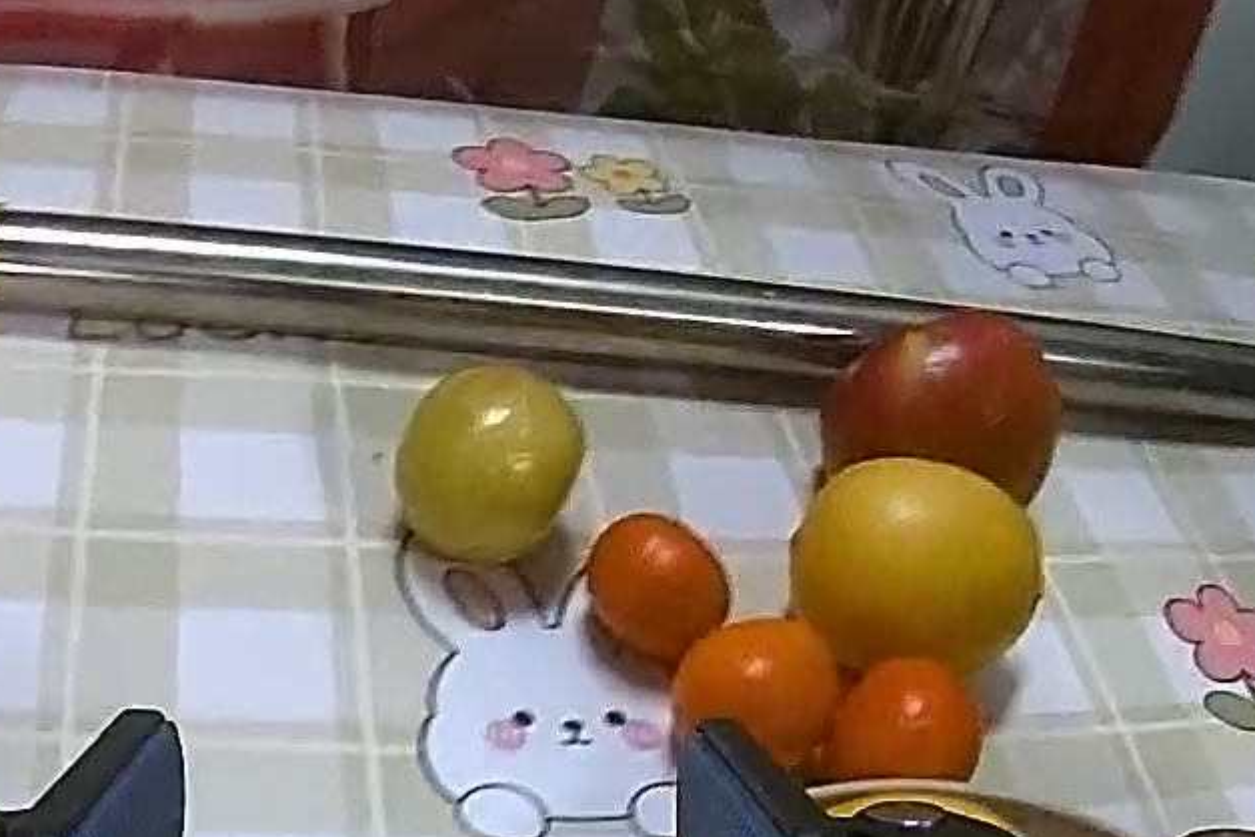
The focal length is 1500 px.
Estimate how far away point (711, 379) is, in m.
0.423
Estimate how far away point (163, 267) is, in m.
0.388
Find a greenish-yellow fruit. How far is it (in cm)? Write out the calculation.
Position in the image: (489, 459)
Edges: (452, 571), (520, 367)
Span in the image = √((520 − 452)² + (571 − 367)²) = 215 px
Physical span ≈ 4.9 cm
Distance from the camera = focal length × physical span / span in the image = 1500 × 4.9 / 215 = 34.2 cm
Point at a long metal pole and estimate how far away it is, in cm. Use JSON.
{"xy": [453, 281], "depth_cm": 40.0}
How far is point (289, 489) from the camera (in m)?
0.362
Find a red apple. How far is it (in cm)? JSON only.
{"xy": [945, 405], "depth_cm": 35.5}
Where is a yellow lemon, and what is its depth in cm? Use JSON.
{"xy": [917, 563], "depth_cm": 31.4}
